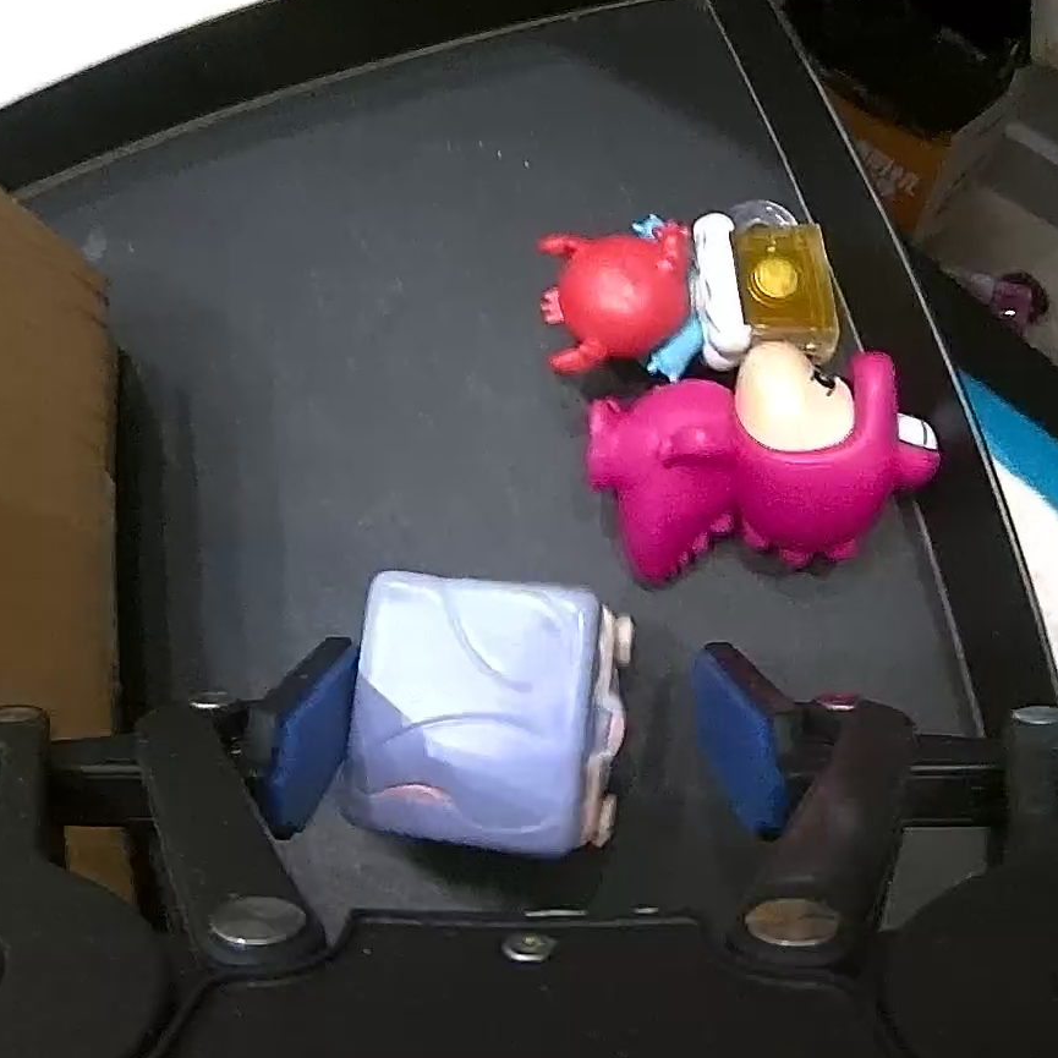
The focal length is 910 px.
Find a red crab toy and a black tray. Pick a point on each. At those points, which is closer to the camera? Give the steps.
Red crab toy: pixel (620, 291), depth ≈ 18.4 cm
Black tray: pixel (307, 192), depth ≈ 23.3 cm
Comparison: 18.4 < 23.3
Closer: red crab toy
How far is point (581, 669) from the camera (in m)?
0.126
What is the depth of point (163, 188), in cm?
24.1
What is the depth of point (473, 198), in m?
0.226
